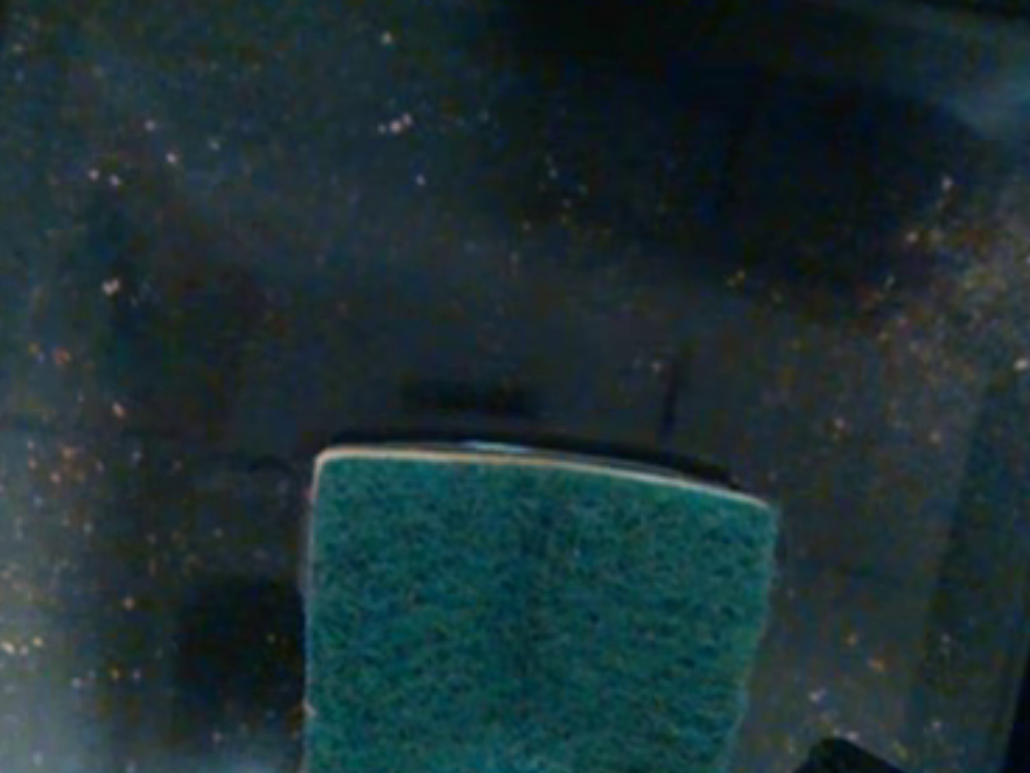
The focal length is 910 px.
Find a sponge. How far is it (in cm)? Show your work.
Position in the image: (524, 693)
Edges: (305, 700), (741, 723)
Apparent span = √((741 - 305)² + (723 - 700)²) = 437 px
Physical span ≈ 5.1 cm
Depth = focal length × physical span / apparent span = 910 × 5.1 / 437 = 10.6 cm
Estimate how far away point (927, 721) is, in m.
0.13
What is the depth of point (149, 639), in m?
0.14
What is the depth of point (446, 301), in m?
0.14
